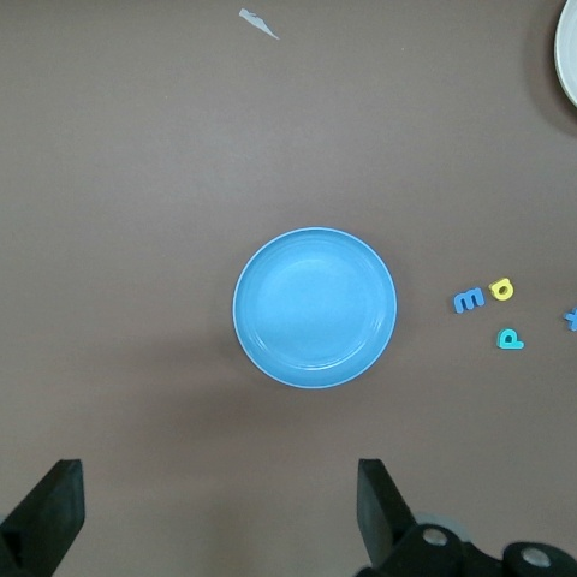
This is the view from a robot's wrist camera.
<question>Right or left: which way to slide the gripper toward the blue plate at (314, 307)? Reply in plain English.</question>
<answer>With the gripper as reference, the blue plate at (314, 307) sits to the right.</answer>
<question>Range to the blue plate at (314, 307) in centimetres? A rough figure will do. Reply in plain English.</question>
<answer>The depth of the blue plate at (314, 307) is 58 cm.</answer>
<question>What's the gripper-frame vertical offset between the gripper's line and the blue plate at (314, 307) in centimetres? A rough figure will do. Reply in plain English.</question>
<answer>The gripper's vertical error to the blue plate at (314, 307), expressed in its own frame, is 1 cm up.</answer>
